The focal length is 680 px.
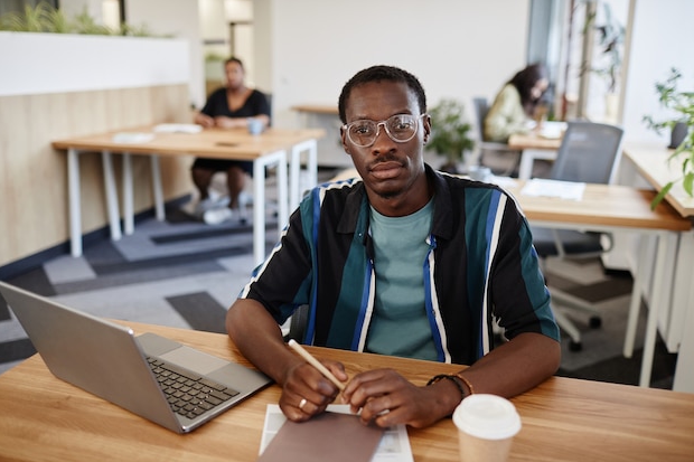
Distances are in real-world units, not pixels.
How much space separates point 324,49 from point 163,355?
21.4 feet

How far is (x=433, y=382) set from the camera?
3.70 ft

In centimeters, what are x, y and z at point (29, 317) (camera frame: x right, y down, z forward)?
(-50, 14, 107)

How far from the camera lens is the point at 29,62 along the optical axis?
3.87m

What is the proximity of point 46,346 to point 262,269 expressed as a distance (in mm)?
491

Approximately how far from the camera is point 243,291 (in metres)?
1.46

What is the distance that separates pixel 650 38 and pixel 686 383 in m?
2.34

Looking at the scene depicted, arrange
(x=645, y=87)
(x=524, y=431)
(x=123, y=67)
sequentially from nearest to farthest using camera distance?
(x=524, y=431), (x=645, y=87), (x=123, y=67)

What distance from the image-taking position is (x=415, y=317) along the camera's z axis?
4.82ft

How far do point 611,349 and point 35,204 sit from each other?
3284mm

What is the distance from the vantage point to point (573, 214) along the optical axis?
8.56 feet

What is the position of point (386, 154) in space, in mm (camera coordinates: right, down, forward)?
(81, -155, 1378)

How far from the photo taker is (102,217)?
4.74 meters

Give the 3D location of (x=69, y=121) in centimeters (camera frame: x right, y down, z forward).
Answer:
(-176, -70, 429)

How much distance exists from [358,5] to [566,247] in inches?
195

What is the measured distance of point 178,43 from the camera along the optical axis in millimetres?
5474

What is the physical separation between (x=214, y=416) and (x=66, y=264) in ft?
11.2

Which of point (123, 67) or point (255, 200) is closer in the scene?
point (255, 200)

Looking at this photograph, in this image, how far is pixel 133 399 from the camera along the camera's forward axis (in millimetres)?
1045

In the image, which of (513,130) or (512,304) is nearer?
(512,304)

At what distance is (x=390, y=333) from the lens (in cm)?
148

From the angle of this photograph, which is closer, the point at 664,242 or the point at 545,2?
the point at 664,242

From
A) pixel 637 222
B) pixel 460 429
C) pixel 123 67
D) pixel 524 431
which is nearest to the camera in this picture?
pixel 460 429
